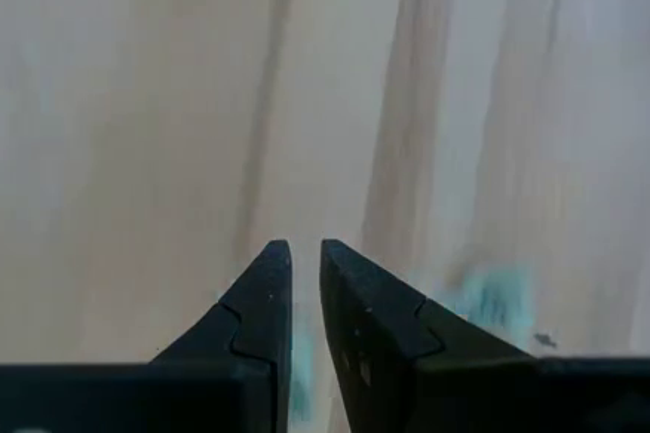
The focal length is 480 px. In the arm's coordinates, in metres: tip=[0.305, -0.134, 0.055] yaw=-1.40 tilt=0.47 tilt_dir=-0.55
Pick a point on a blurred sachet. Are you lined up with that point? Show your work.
Blurred sachet: at (499, 298)
Going straight down, the gripper lands at: (235, 227)
Offset right in the image ≈ 0.109 m
Offset up in the image ≈ -0.034 m
Image right, in the arm's axes = (cos(yaw), sin(yaw)) = (cos(-1.40), sin(-1.40)) = (0.170, -0.985)
Image up, in the arm's axes = (-sin(yaw), cos(yaw)) = (0.985, 0.170)
Move = offset right × image right + offset up × image up = 0.109 × (0.170, -0.985) + (-0.034) × (0.985, 0.170) = (-0.015, -0.113) m
Goal = tip + move = (0.305, -0.134) + (-0.015, -0.113) = (0.290, -0.247) m
Length of the move = √((-0.015)² + (-0.113)²) = 0.114 m
Lined up (within 0.02 m)? 0.114 ≥ 0.02, so no
